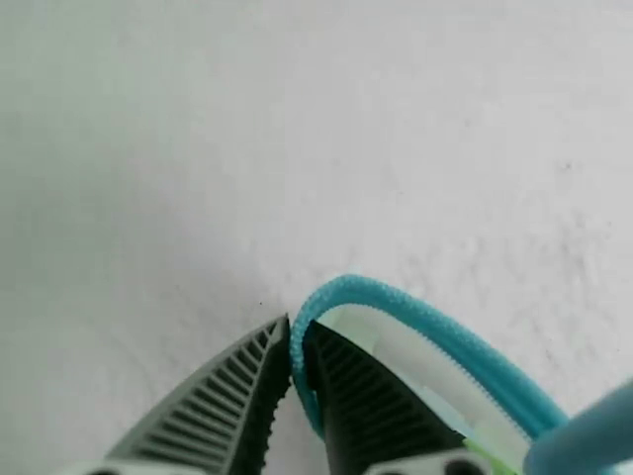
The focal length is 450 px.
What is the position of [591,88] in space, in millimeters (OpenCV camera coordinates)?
(213, -115, 346)

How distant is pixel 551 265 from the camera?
12.54 inches

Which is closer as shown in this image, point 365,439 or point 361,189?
point 365,439

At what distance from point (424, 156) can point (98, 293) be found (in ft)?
0.817

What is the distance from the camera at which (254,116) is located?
331 millimetres

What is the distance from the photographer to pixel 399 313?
28.1 centimetres

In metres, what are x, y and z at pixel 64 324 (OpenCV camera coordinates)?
(-0.169, 0.058, 0.300)

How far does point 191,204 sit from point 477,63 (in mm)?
241

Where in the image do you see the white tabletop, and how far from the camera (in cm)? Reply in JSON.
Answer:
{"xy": [297, 119], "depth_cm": 33.2}

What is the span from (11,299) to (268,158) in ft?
0.651

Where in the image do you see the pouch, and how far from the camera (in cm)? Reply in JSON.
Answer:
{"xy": [435, 328], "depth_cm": 28.2}

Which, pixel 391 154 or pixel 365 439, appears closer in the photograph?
pixel 365 439

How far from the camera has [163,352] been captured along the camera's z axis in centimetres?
29.9

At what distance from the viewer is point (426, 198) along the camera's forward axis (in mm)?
324

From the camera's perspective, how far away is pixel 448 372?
273 mm

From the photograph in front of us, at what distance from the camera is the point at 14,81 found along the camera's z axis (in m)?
0.328

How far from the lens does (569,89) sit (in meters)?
0.345

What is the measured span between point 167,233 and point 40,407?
0.452ft
